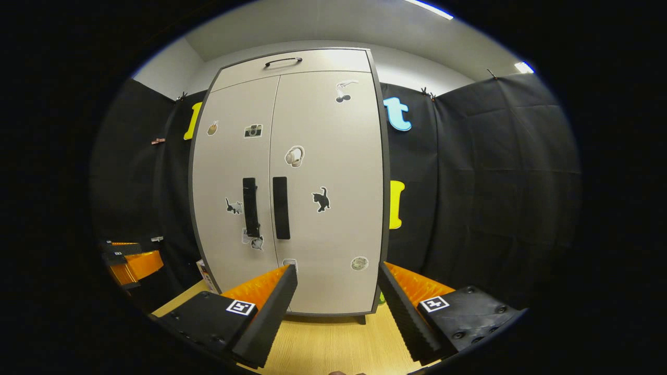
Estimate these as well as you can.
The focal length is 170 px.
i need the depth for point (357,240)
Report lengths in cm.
35.6 centimetres
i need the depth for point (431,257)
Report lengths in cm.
91.9 centimetres
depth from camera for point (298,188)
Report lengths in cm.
34.4 centimetres
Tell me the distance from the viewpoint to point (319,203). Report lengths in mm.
347 millimetres
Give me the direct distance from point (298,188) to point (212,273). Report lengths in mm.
445 millimetres
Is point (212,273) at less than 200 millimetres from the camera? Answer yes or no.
no
